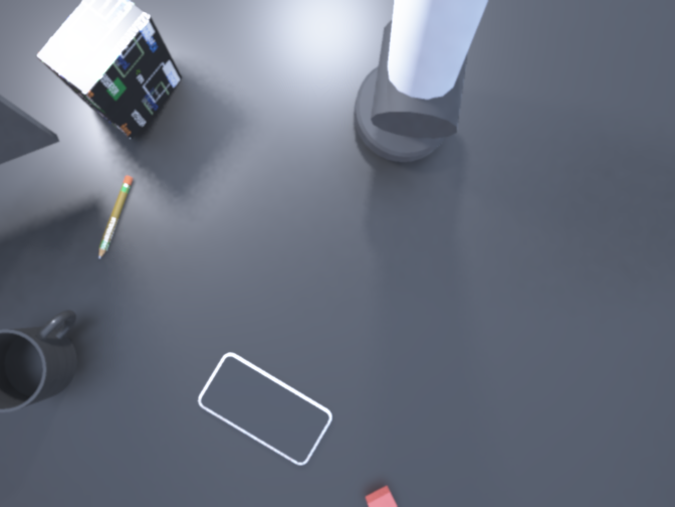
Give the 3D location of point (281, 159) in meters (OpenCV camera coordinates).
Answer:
(-0.067, -0.112, 0.803)

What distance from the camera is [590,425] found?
0.799 m

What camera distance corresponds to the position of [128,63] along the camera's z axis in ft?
2.158

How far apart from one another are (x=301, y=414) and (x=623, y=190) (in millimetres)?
475

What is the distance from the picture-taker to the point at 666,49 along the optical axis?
0.841 m

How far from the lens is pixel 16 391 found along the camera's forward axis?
75.6 centimetres

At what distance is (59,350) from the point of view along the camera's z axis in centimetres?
72.6

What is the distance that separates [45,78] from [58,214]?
16.3cm

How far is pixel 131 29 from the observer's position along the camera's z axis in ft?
2.078

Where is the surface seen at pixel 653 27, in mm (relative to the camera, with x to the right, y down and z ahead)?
(397, -284, 842)

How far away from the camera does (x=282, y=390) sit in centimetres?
77.4

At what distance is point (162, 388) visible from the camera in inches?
30.51

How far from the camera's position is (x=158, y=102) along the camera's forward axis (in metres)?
0.789

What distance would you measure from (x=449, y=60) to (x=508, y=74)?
30.4 centimetres

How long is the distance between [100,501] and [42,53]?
0.486 meters

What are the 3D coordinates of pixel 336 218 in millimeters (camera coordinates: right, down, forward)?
(-1, -41, 801)

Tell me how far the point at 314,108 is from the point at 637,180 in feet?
1.333
